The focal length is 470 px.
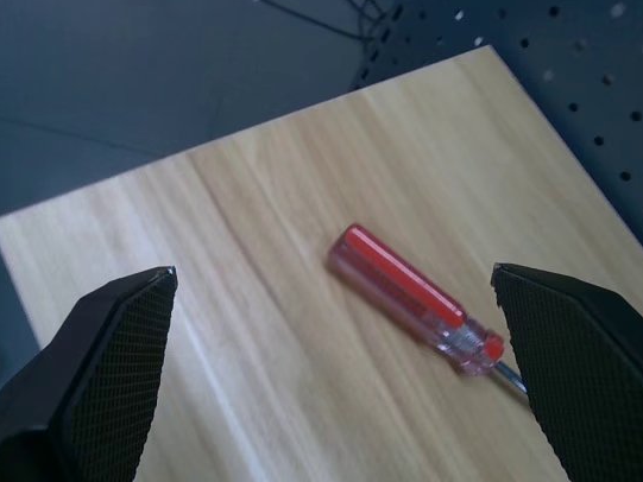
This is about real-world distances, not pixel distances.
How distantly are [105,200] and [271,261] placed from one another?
78mm

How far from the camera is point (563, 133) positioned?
0.29 metres

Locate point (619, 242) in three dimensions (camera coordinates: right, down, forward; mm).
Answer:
(169, 1, 271)

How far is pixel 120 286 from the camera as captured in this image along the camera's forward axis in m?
0.08

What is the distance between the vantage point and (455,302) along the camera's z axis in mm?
210

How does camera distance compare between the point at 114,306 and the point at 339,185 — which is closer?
the point at 114,306

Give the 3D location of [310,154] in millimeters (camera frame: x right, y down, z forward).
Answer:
(-6, -44, 239)

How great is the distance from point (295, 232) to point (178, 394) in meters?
0.09

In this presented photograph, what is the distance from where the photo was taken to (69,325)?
2.80 inches

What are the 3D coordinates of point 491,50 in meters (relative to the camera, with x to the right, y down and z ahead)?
(0.109, -0.123, 0.305)

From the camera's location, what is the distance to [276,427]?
0.620 feet

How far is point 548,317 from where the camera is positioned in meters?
0.09

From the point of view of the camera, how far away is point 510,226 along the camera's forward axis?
256mm

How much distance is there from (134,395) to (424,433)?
159mm

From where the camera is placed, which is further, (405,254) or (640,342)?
(405,254)

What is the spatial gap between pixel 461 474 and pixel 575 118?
21.0 centimetres

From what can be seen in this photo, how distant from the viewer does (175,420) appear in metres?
0.18

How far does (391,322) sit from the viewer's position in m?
0.22

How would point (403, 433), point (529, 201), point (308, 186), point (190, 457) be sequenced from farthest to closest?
1. point (529, 201)
2. point (308, 186)
3. point (403, 433)
4. point (190, 457)

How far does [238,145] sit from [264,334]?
0.09m

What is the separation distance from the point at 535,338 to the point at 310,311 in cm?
12.8

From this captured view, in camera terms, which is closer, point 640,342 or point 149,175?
point 640,342

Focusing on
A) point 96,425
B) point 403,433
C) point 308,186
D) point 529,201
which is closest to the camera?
point 96,425
